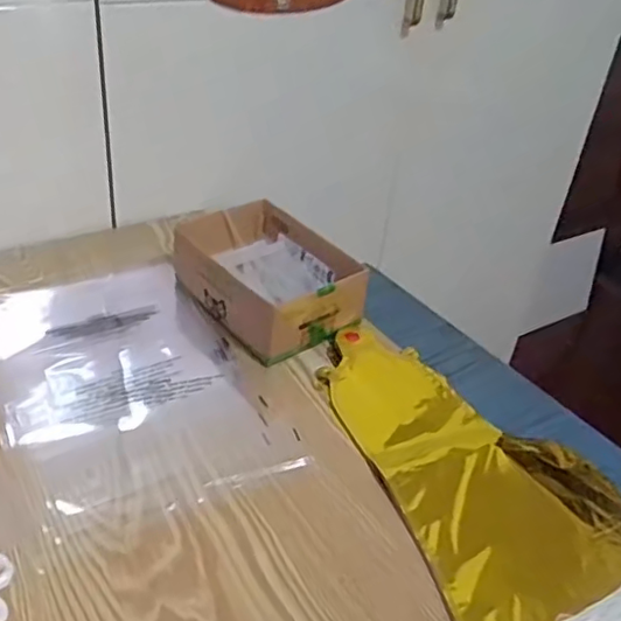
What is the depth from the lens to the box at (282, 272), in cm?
68.1
